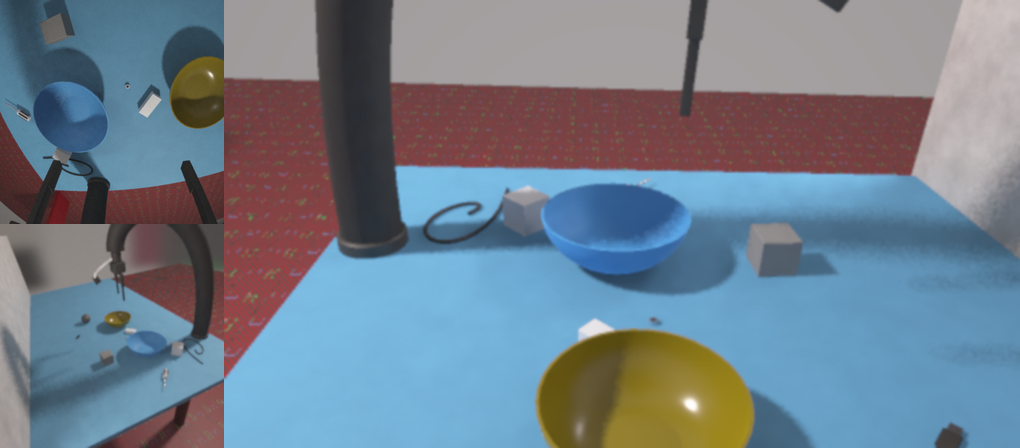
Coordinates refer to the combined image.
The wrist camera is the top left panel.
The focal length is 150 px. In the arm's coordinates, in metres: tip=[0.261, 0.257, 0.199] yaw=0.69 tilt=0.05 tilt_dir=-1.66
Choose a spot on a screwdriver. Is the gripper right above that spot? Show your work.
Screwdriver: pixel (22, 114)
Going straight down, the gripper lands at: (125, 80)
Error right in the picture ≈ -0.314 m
Error up in the picture ≈ -0.091 m
Picture right, in the arm's axes = (cos(yaw), sin(yaw)) = (cos(0.69), sin(0.69)) = (0.771, 0.637)
Picture up, in the arm's axes = (-sin(yaw), cos(yaw)) = (-0.637, 0.771)
Move = error right × picture right + error up × picture up = -0.314 × (0.771, 0.637) + (-0.091) × (-0.637, 0.771) = (-0.184, -0.270) m
New position = tip + move = (0.261, 0.257) + (-0.184, -0.270) = (0.077, -0.013) m
Length of the move = √((-0.184)² + (-0.270)²) = 0.327 m
Lined up (within 0.02 m)? 0.327 ≥ 0.02, so no
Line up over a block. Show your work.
Block: pixel (150, 104)
Going straight down, the gripper lands at: (125, 80)
Error right in the picture ≈ 0.061 m
Error up in the picture ≈ -0.054 m
Picture right, in the arm's axes = (cos(yaw), sin(yaw)) = (cos(0.69), sin(0.69)) = (0.771, 0.637)
Picture up, in the arm's axes = (-sin(yaw), cos(yaw)) = (-0.637, 0.771)
Move = error right × picture right + error up × picture up = 0.061 × (0.771, 0.637) + (-0.054) × (-0.637, 0.771) = (0.081, -0.003) m
New position = tip + move = (0.261, 0.257) + (0.081, -0.003) = (0.342, 0.254) m
Length of the move = √(0.081² + (-0.003)²) = 0.081 m
Lined up already (within 0.02 m)? 0.081 ≥ 0.02, so no
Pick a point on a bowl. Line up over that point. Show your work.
Bowl: pixel (71, 116)
Going straight down, the gripper lands at: (125, 80)
Error right in the picture ≈ -0.150 m
Error up in the picture ≈ -0.103 m
Picture right, in the arm's axes = (cos(yaw), sin(yaw)) = (cos(0.69), sin(0.69)) = (0.771, 0.637)
Picture up, in the arm's axes = (-sin(yaw), cos(yaw)) = (-0.637, 0.771)
Move = error right × picture right + error up × picture up = -0.150 × (0.771, 0.637) + (-0.103) × (-0.637, 0.771) = (-0.050, -0.175) m
New position = tip + move = (0.261, 0.257) + (-0.050, -0.175) = (0.211, 0.082) m
Length of the move = √((-0.050)² + (-0.175)²) = 0.182 m
Lined up already (within 0.02 m)? 0.182 ≥ 0.02, so no
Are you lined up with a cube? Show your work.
Cube: pixel (57, 28)
Going straight down, the gripper lands at: (125, 80)
Error right in the picture ≈ -0.140 m
Error up in the picture ≈ 0.129 m
Picture right, in the arm's axes = (cos(yaw), sin(yaw)) = (cos(0.69), sin(0.69)) = (0.771, 0.637)
Picture up, in the arm's axes = (-sin(yaw), cos(yaw)) = (-0.637, 0.771)
Move = error right × picture right + error up × picture up = -0.140 × (0.771, 0.637) + 0.129 × (-0.637, 0.771) = (-0.190, 0.010) m
New position = tip + move = (0.261, 0.257) + (-0.190, 0.010) = (0.071, 0.267) m
Length of the move = √((-0.190)² + 0.010²) = 0.190 m
Lined up (within 0.02 m)? 0.190 ≥ 0.02, so no
